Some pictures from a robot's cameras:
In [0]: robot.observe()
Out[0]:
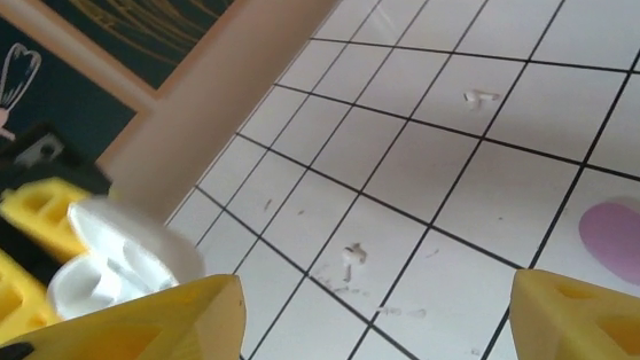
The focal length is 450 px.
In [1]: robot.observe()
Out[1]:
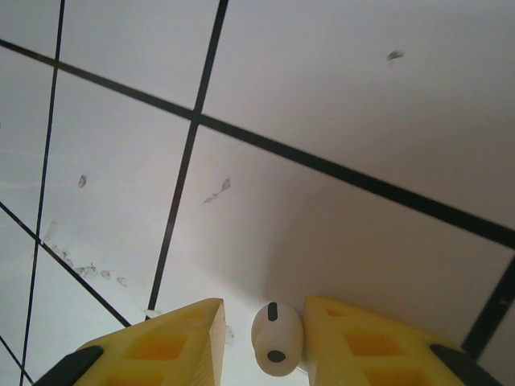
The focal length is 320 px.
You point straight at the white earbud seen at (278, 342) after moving 0.4 cm to the right and 0.3 cm down.
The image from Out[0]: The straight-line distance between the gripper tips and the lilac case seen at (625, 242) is 26.4 cm.
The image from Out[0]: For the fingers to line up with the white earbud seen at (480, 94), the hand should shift 11.6 cm to the right.
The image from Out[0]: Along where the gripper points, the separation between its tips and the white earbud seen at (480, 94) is 37.2 cm.
